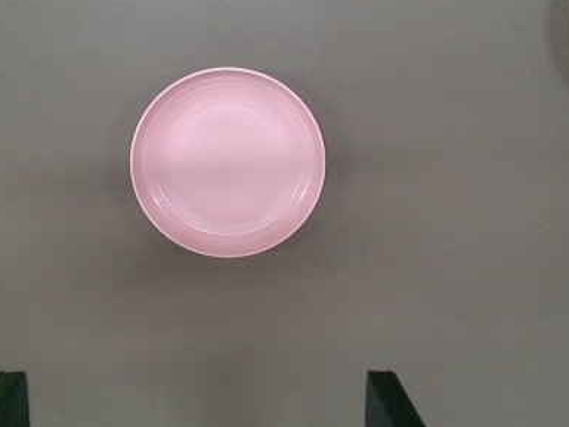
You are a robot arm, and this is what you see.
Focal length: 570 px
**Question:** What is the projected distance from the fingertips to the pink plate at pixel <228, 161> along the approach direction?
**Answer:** approx. 44.3 centimeters

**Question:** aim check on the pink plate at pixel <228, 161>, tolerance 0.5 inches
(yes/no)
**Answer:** no

